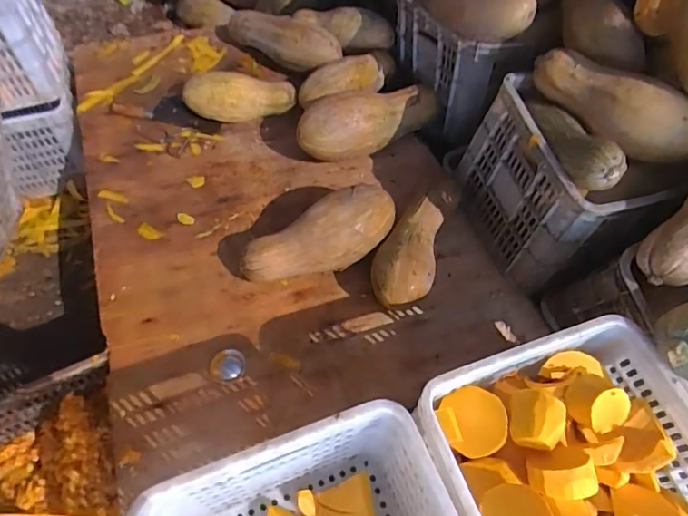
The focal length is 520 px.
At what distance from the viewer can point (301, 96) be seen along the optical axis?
1227mm

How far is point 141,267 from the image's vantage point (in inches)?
42.52

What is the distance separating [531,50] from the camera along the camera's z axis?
1119 mm

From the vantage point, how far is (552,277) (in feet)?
3.44

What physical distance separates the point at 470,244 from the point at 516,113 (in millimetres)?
291

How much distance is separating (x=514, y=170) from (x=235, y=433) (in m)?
0.71

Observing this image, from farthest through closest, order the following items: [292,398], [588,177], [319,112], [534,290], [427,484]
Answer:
[319,112] → [534,290] → [292,398] → [588,177] → [427,484]

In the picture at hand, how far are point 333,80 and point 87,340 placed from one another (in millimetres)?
893

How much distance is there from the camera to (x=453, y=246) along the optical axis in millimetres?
1125

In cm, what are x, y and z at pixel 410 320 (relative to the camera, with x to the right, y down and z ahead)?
(13.4, 12.5, 103.9)

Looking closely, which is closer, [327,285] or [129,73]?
[327,285]

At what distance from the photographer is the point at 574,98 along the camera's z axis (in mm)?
934

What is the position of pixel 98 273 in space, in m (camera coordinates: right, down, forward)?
(-0.510, 0.032, 1.078)

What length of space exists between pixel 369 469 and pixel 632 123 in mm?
731

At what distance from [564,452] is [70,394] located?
88.5 cm

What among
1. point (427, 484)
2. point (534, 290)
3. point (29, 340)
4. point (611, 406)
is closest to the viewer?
point (427, 484)

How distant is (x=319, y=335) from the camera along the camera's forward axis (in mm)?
1012

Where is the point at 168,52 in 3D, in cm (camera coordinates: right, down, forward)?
(-45.9, -53.9, 134.1)

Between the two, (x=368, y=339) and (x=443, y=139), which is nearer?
(x=368, y=339)

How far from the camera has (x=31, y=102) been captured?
121.8 cm

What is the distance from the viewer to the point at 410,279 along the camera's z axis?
96.3 centimetres

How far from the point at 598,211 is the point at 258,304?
25.40 inches

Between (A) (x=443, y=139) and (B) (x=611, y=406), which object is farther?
(A) (x=443, y=139)
